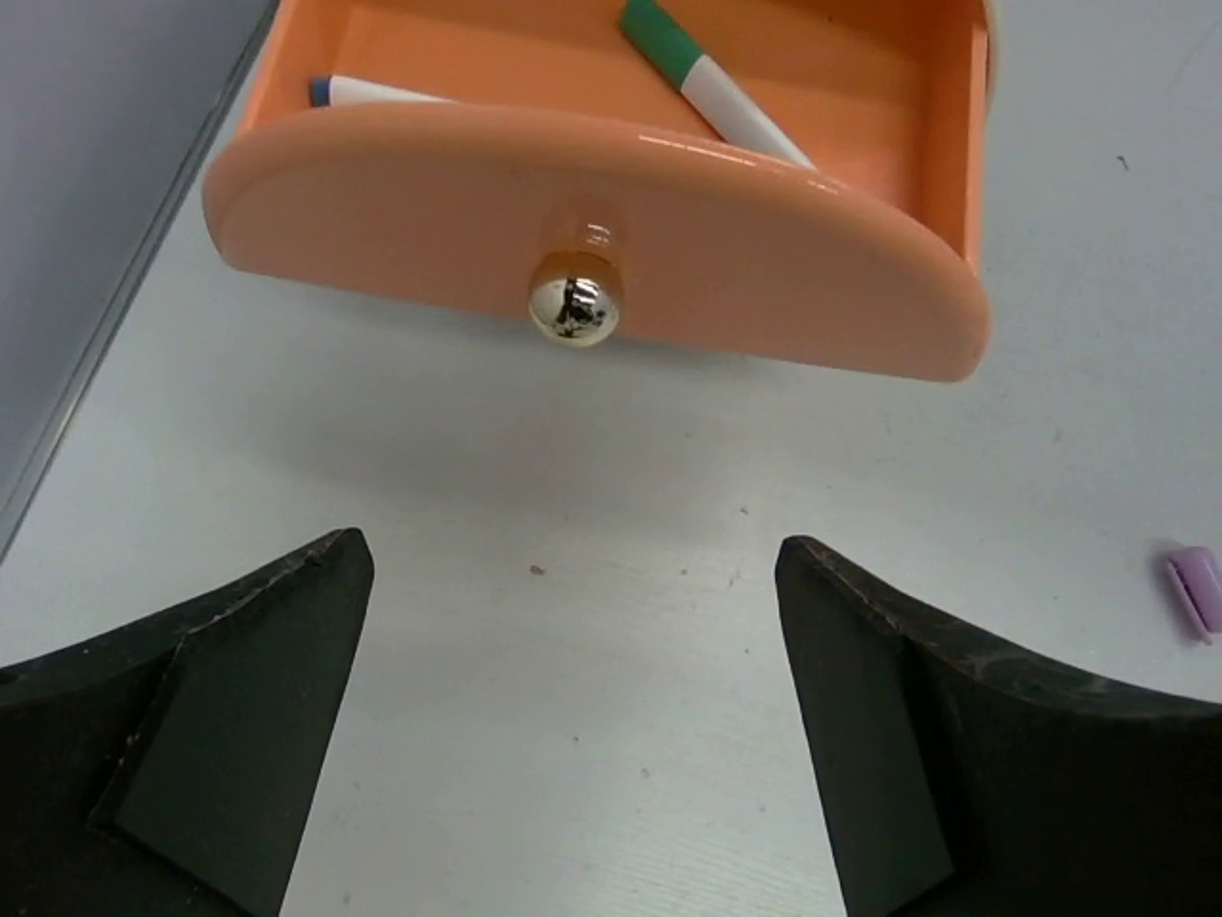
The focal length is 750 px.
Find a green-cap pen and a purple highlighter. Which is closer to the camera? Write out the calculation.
Green-cap pen: pixel (722, 106), depth ≈ 21.5 cm
Purple highlighter: pixel (1194, 572), depth ≈ 35.0 cm
Compare the depths: 21.5 < 35.0
Closer to the camera: green-cap pen
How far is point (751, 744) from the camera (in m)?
0.345
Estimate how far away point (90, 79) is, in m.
0.383
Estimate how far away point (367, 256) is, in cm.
18.9
